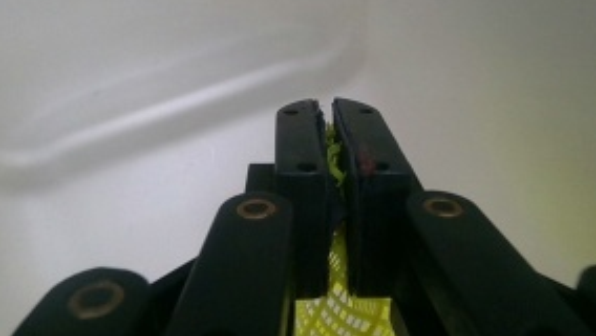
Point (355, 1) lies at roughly 7.4 in from the camera.
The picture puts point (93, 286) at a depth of 2.5 in.
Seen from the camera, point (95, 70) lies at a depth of 7.7 in.
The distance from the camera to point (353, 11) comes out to 7.6 in.
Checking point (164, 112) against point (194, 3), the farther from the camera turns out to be point (164, 112).
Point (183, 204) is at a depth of 7.9 in.
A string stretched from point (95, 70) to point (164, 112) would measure 1.3 in.
